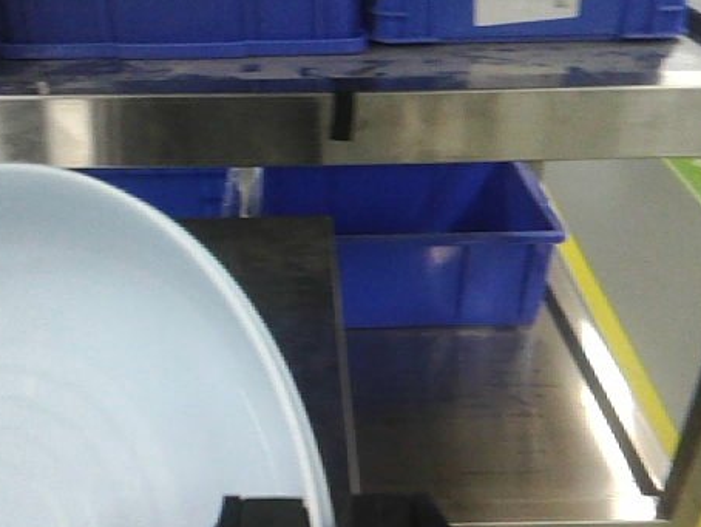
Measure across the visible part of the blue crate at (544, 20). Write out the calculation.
Real span ≈ 30.0 cm
Edge pixels: (368, 20), (686, 20)
Span in pixels = 686 - 368 = 318 px
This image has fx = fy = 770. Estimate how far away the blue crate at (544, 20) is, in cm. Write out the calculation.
Depth = focal length × real span / span in pixels = 770 × 30.0 / 318 = 72.6 cm
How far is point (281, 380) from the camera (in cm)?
13.9
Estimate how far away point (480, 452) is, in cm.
98.8
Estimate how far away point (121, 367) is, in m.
0.167
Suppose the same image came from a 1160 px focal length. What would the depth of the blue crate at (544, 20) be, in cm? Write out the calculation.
Depth = focal length × real span / span in pixels = 1160 × 30.0 / 318 = 109.4 cm
